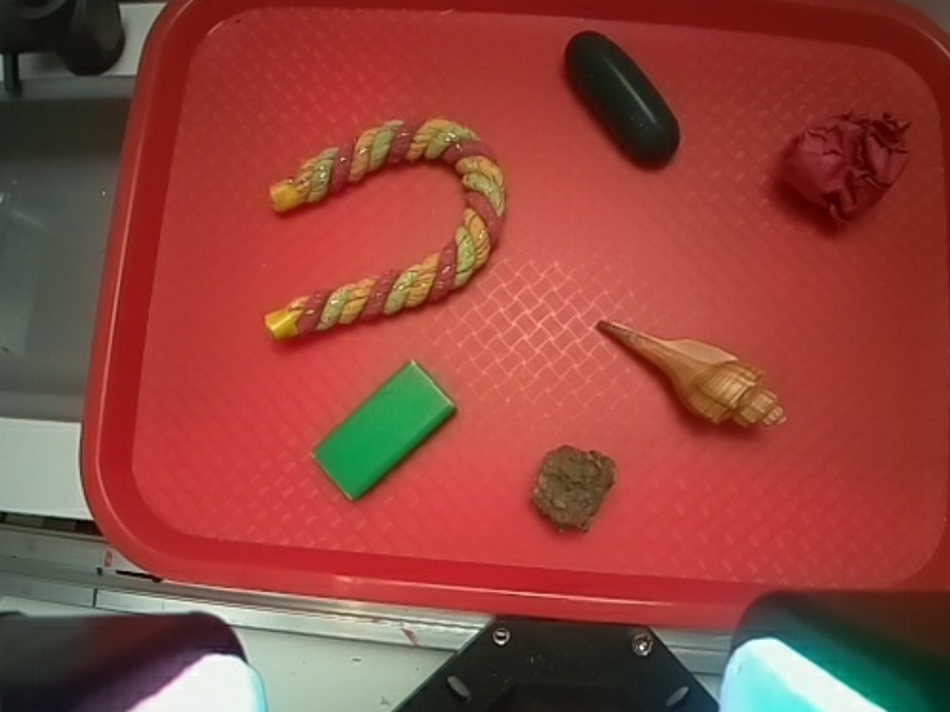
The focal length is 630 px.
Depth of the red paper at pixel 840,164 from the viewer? approx. 26.4 centimetres
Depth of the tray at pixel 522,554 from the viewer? approx. 28.1 centimetres
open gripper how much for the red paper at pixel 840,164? approx. 4.5 centimetres
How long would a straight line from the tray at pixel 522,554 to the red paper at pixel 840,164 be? approx. 22.2 centimetres
